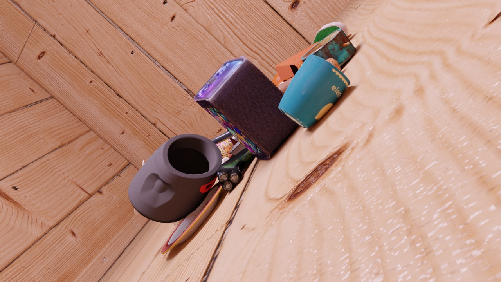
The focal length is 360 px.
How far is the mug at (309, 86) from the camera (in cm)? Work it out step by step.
Edges: (332, 64), (290, 119)
Real size ≈ 11.8 cm
Size in pixels = sqrt((332 - 290)^2 + (119 - 64)^2) = 69 px
Depth = focal length * real size / size in pixels = 360 * 11.8 / 69 = 61.6 cm
